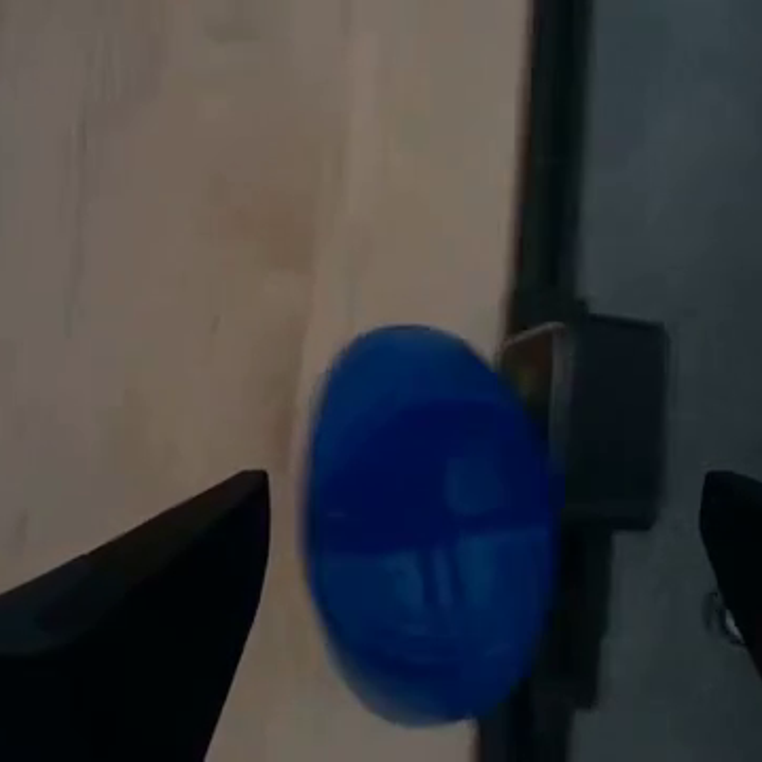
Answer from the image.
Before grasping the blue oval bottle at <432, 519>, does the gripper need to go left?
yes
